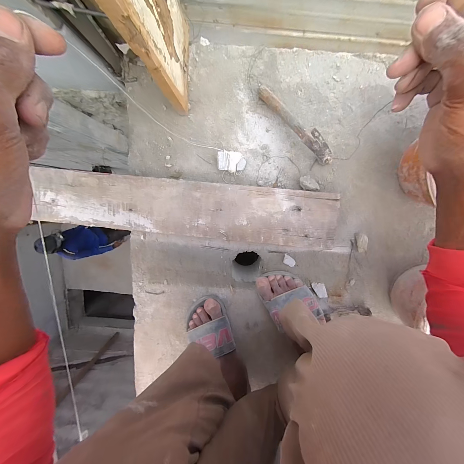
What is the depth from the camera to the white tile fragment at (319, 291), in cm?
51.9
